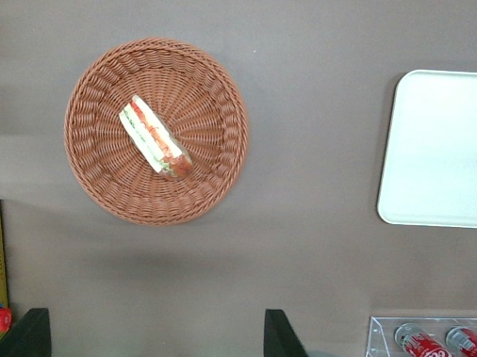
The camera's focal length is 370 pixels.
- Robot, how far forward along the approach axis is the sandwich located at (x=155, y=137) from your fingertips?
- 38.9 cm.
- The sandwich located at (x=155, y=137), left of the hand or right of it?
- The answer is left.
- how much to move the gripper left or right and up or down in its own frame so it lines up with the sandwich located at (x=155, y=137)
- You'd move 3.3 cm left and 7.7 cm up.
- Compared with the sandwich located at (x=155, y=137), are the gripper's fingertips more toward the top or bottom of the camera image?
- The gripper's fingertips are nearer the bottom of the camera image than the sandwich located at (x=155, y=137).
